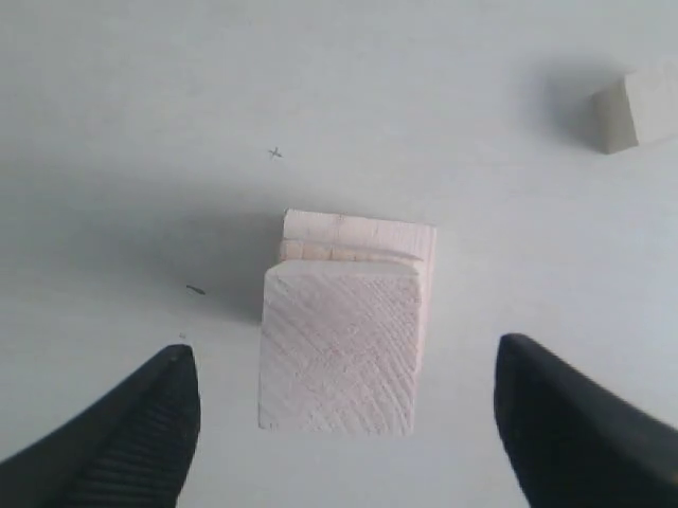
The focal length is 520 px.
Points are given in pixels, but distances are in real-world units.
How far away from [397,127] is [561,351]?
18.1 centimetres

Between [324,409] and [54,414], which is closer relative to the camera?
[324,409]

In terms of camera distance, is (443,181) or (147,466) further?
(443,181)

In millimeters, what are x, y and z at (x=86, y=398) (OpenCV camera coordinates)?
(-171, 113, 360)

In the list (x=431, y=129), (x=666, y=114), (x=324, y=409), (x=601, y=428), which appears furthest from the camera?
(x=431, y=129)

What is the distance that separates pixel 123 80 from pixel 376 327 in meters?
0.284

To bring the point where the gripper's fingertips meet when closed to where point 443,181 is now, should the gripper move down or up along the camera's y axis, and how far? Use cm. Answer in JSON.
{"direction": "up", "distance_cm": 6.8}

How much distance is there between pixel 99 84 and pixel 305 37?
0.143 metres

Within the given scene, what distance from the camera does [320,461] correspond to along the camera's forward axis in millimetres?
351

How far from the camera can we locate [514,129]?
0.340m

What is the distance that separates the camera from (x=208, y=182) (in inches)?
13.91

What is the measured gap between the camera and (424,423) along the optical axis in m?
0.347

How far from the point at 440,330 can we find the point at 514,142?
5.21 inches

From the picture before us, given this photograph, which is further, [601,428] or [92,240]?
[92,240]

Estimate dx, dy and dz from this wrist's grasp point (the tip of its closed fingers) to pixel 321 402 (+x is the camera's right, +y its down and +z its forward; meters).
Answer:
(-0.006, 0.018, 0.040)

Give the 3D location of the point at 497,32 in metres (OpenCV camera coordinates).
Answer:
(0.103, -0.130, 0.339)

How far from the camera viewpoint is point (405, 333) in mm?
158

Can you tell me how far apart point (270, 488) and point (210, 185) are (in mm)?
208

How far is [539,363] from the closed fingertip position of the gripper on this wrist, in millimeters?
43

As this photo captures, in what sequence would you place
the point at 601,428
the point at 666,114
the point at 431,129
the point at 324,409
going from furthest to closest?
the point at 431,129
the point at 666,114
the point at 324,409
the point at 601,428

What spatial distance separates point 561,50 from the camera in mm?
337

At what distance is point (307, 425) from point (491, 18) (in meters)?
0.288

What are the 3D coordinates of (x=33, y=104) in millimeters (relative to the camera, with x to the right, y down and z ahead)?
(-207, -88, 359)

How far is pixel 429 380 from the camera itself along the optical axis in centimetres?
34.6

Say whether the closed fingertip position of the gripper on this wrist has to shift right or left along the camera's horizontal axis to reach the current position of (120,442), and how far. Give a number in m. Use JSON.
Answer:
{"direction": "left", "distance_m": 0.036}

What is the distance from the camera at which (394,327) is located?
0.519ft

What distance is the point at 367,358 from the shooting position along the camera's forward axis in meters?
0.159
